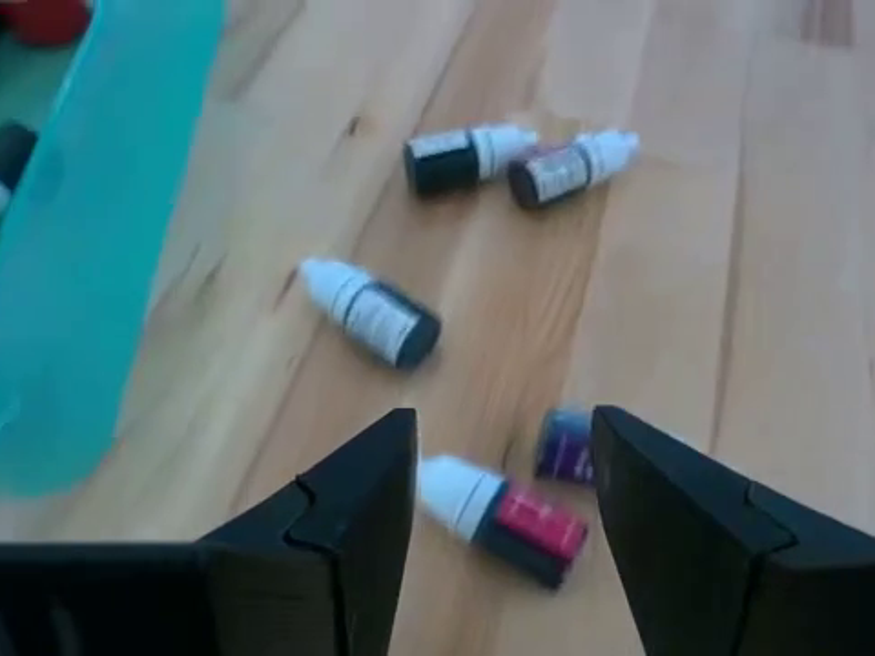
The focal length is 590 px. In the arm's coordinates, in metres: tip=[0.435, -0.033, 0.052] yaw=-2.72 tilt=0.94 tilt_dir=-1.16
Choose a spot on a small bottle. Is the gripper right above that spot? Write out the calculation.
Small bottle: pixel (500, 518)
Where the gripper would land: (494, 502)
Gap right in the picture ≈ 0.001 m
Gap up in the picture ≈ -0.003 m
Picture right, in the arm's axes = (cos(yaw), sin(yaw)) = (cos(-2.72), sin(-2.72)) = (-0.912, -0.409)
Picture up, in the arm's axes = (-sin(yaw), cos(yaw)) = (0.409, -0.912)
Move = gap right × picture right + gap up × picture up = 0.001 × (-0.912, -0.409) + (-0.003) × (0.409, -0.912) = (-0.002, 0.002) m
Goal = tip + move = (0.435, -0.033) + (-0.002, 0.002) = (0.433, -0.031) m
Distance to move = √((-0.002)² + 0.002²) = 0.003 m
Lined up (within 0.02 m)? 0.003 < 0.02, so yes
